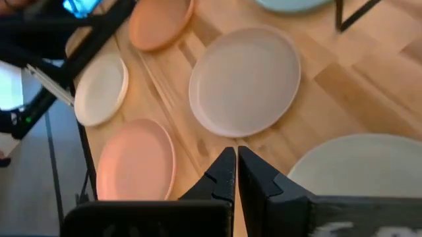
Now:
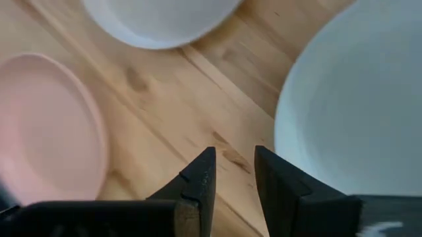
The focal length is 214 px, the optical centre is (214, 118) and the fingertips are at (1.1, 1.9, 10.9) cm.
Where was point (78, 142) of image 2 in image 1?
[153, 176]
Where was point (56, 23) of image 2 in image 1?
[167, 105]
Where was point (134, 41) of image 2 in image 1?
[210, 127]
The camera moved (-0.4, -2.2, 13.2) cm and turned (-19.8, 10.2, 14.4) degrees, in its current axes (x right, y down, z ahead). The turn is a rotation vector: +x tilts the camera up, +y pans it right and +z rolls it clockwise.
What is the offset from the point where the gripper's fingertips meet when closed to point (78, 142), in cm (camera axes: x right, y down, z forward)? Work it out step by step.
Same point in image 1: (153, 176)
Lens distortion: small
Without the rotation = (153, 176) rotated by (19.8, -10.2, -14.4) degrees = (121, 121)
Parallax in x = 121 - 78 = 43 px
Pixels from centre = 121 - 214 = -93 px
Depth = (focal length * move right - pixels from centre * move ahead) / parallax = (214 * (-0.4) - (-93) * 13.2) / 43 = (-85.6 - (-1227.6)) / 43 = 1142 / 43 = 26.6 cm
Right of the camera ≈ -17.1 cm
Down from the camera ≈ 3.0 cm
Offset = (right, down, depth) - fingertips = (-17.1, 3.0, 26.6) - (1.1, 1.9, 10.9) = (-18.2, 1.1, 15.7) cm
If I closed now, would that point be between the fingertips? no
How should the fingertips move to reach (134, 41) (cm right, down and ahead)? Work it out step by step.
Same point in image 1: (210, 127)
Lens distortion: small
Without the rotation = (210, 127) rotated by (19.8, -10.2, -14.4) degrees = (163, 57)
Parallax in x = 163 - 134 = 29 px
Pixels from centre = 163 - 214 = -51 px
Depth = (focal length * move right - pixels from centre * move ahead) / parallax = (214 * (-0.4) - (-51) * 13.2) / 29 = (-85.6 - (-673.2)) / 29 = 587.6 / 29 = 20.3 cm
Right of the camera ≈ -7.7 cm
Down from the camera ≈ -7.3 cm
Offset = (right, down, depth) - fingertips = (-7.7, -7.3, 20.3) - (1.1, 1.9, 10.9) = (-8.8, -9.2, 9.4) cm
If I closed now, would that point be between the fingertips? no
